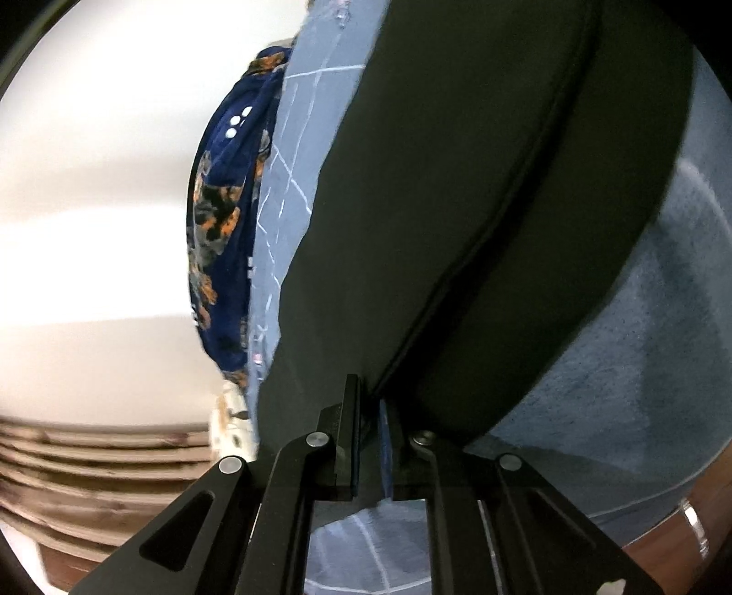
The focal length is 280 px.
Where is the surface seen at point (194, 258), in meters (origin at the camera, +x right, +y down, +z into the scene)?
(-0.416, -0.127, 0.588)

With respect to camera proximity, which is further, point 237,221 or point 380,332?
point 237,221

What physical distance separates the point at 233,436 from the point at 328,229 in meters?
0.904

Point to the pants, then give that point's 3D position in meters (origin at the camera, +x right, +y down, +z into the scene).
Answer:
[481,206], at (0.035, -0.032, 0.077)

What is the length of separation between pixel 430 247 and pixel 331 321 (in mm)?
84

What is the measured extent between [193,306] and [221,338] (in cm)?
18.8

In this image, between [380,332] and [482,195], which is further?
[380,332]

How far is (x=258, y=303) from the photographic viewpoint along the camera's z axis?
18.23 inches

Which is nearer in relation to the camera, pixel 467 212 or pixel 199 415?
pixel 467 212

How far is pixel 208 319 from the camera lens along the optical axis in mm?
595

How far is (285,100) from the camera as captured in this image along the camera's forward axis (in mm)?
330

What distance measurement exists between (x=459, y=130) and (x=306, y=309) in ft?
0.492

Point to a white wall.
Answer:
[92,228]

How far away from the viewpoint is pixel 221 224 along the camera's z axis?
17.75 inches

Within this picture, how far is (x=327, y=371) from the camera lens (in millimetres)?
165

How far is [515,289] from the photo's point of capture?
0.231 feet

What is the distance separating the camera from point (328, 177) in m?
0.163

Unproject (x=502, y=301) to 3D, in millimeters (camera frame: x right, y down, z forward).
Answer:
(39, -3, 75)

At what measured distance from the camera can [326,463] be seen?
7.5 centimetres
